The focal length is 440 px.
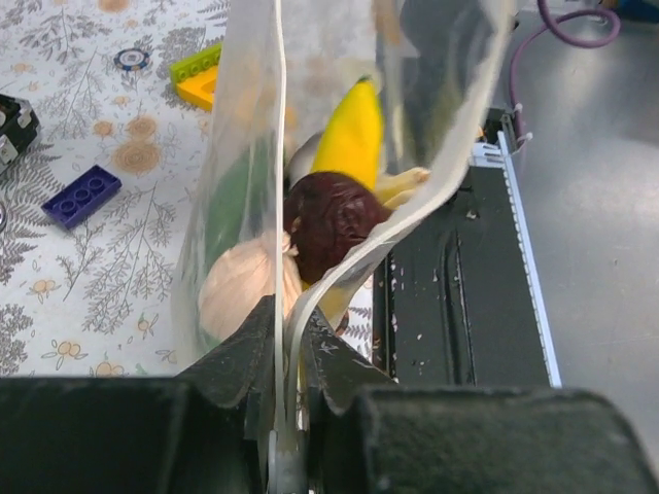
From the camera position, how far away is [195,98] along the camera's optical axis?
46.2 centimetres

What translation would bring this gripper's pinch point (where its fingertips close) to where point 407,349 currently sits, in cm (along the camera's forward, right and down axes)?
(20.1, 7.4, 6.0)

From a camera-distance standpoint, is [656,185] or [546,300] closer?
[546,300]

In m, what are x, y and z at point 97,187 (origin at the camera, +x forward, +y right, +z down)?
(0.382, -0.209, -0.053)

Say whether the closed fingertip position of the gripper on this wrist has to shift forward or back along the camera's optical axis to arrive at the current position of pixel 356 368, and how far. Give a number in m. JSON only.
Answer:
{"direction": "back", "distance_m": 0.063}

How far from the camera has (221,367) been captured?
84 mm

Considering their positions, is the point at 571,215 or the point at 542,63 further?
the point at 542,63

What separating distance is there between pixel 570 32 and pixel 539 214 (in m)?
0.34

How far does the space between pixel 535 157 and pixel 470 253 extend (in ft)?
0.52

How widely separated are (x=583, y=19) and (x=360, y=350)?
0.60 metres

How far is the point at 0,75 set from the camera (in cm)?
46.2

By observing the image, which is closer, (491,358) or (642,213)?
(491,358)

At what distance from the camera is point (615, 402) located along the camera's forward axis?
0.35 meters

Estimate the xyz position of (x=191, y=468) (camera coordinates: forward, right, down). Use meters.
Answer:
(0.035, -0.011, 0.018)

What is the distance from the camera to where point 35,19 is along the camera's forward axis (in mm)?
522

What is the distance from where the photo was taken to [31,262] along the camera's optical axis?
34.7cm

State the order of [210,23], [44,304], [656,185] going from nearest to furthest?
[44,304] → [656,185] → [210,23]

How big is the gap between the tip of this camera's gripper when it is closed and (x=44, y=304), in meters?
0.28

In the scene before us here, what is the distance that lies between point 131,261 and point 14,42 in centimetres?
35.5

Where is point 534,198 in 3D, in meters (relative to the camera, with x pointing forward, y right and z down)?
(0.452, 0.201, -0.048)

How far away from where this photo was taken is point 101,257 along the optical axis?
35.8cm

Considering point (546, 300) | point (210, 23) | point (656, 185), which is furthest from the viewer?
point (210, 23)

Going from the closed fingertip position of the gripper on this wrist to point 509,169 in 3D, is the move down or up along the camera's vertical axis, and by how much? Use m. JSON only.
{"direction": "up", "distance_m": 0.100}

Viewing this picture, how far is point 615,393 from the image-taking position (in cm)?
35.1

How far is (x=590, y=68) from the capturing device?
0.58 meters

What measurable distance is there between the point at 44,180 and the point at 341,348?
1.344ft

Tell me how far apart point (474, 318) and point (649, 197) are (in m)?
0.25
